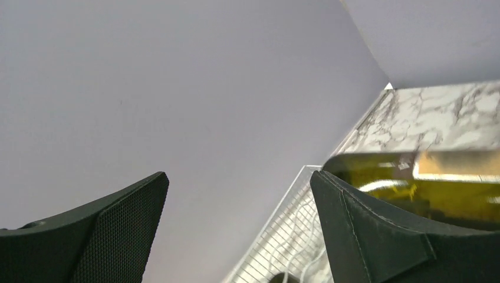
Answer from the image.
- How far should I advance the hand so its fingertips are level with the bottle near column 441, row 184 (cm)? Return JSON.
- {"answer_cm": 1.5}
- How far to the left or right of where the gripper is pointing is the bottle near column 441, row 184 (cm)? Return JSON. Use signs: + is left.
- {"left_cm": -14.7}
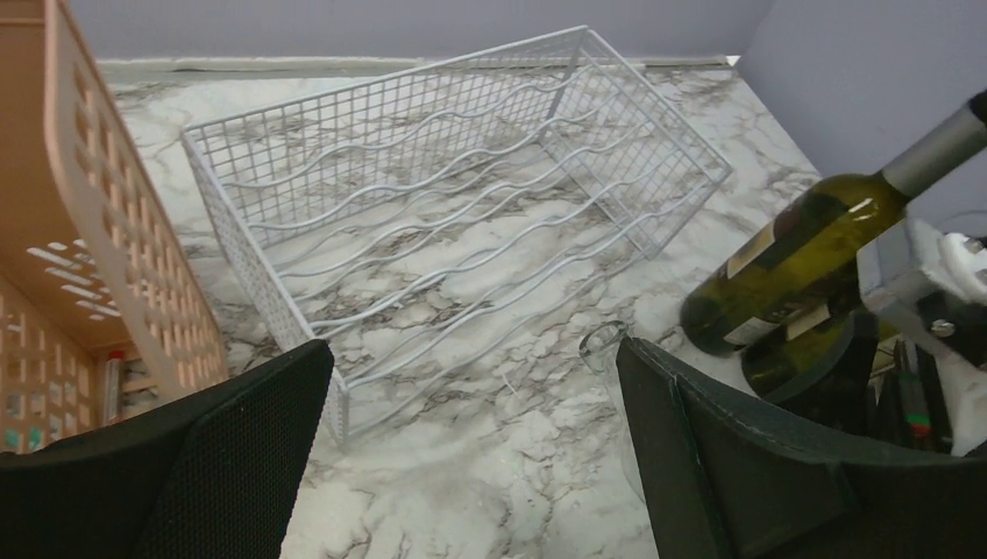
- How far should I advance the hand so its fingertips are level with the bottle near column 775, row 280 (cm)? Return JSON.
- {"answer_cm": 18.4}
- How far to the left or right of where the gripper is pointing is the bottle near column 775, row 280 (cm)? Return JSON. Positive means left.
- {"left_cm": -23.6}
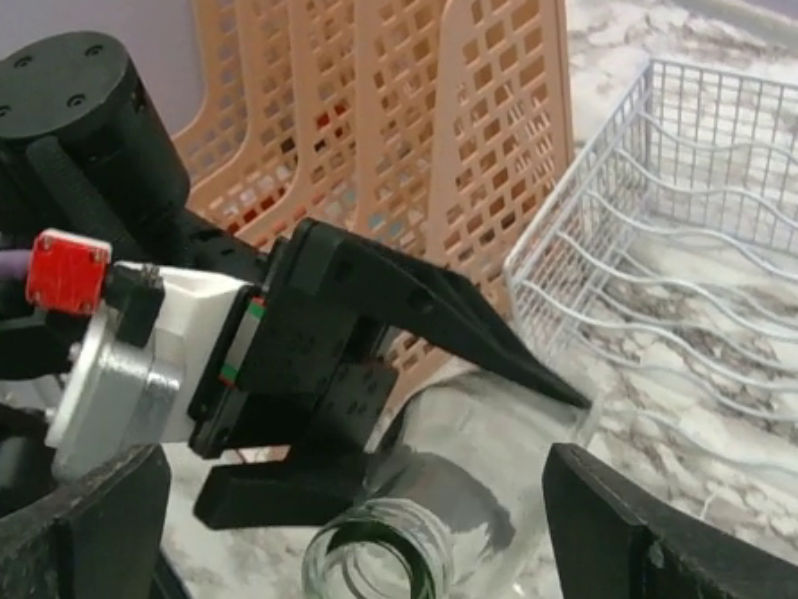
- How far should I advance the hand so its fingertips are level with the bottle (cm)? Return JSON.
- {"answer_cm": 8.6}
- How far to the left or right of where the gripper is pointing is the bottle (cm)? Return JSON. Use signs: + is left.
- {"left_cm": -3.7}
